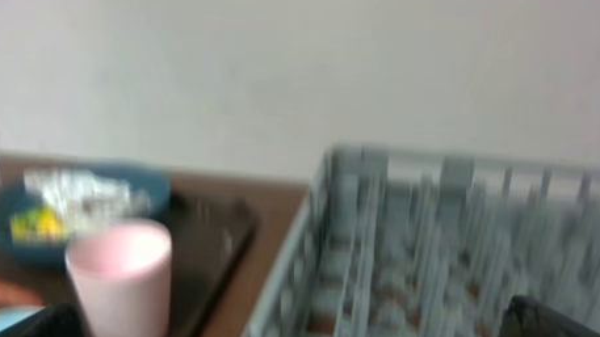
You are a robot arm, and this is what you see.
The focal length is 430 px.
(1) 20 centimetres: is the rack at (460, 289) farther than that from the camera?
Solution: Yes.
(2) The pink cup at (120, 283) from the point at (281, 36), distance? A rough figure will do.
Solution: Looks like 40 centimetres.
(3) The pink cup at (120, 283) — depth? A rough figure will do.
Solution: Roughly 29 centimetres from the viewpoint.
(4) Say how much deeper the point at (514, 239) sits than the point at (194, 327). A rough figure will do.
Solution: The point at (514, 239) is 14 centimetres farther back.
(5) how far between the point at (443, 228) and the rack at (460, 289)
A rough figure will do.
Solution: roughly 13 centimetres
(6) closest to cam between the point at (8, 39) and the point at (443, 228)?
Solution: Going with the point at (443, 228).
